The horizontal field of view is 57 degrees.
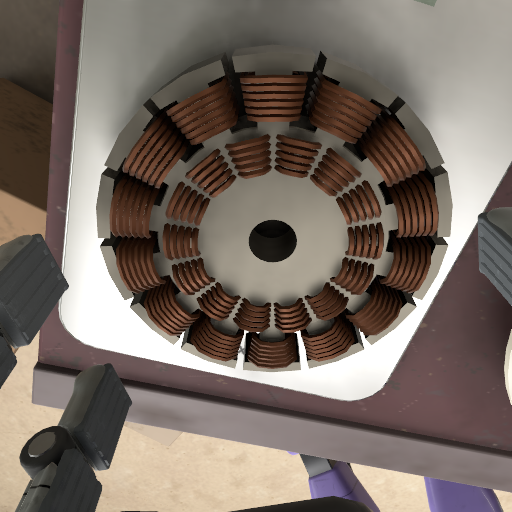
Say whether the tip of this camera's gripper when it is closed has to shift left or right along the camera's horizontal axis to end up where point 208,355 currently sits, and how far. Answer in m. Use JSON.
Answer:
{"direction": "left", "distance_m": 0.026}

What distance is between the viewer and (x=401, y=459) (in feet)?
0.96

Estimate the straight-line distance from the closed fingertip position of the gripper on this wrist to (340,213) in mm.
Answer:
38

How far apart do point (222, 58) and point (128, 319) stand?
0.431ft

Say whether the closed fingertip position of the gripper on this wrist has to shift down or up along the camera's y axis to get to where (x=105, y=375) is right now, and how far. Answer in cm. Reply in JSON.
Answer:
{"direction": "down", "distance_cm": 3.2}

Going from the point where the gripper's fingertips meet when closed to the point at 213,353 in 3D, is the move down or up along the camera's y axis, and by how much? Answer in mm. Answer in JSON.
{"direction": "down", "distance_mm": 31}

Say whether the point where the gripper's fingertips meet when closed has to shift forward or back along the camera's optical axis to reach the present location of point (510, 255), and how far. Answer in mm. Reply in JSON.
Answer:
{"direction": "back", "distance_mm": 31}

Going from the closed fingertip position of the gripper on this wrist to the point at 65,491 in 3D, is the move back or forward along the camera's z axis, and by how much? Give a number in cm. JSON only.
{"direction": "back", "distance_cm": 2.5}

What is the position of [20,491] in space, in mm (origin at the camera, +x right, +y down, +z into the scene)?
(-865, 865, 1731)

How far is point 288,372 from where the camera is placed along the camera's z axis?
242 millimetres

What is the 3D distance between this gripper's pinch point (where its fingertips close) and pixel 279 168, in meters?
0.04

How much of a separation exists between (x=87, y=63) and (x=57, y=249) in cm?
9.6

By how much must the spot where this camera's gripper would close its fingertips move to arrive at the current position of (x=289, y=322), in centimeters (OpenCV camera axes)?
(0.7, 1.7, 3.5)

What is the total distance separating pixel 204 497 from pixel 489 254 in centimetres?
184.2

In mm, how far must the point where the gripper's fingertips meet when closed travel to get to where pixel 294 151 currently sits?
44

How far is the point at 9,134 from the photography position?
2.765 feet

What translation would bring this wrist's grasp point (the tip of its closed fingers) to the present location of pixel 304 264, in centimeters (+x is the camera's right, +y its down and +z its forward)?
(1.2, -0.6, 2.6)

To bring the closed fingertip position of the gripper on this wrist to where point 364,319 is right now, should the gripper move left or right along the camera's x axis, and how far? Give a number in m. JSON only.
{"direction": "right", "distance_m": 0.037}

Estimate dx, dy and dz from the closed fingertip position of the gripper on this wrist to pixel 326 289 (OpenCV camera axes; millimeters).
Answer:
(21, 3, 27)

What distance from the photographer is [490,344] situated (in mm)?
254
